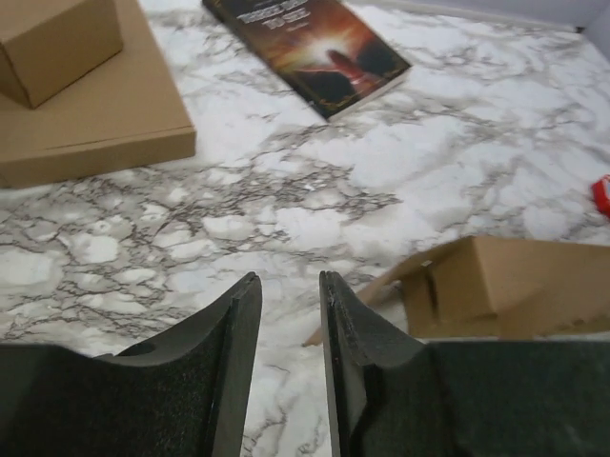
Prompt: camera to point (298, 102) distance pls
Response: approx. 38.5 centimeters

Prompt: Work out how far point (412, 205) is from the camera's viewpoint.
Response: approx. 35.8 centimeters

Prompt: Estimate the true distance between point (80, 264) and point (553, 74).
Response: approx. 68.4 centimeters

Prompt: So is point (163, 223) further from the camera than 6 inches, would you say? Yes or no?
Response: yes

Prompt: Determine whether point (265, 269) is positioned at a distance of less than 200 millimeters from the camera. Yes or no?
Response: no

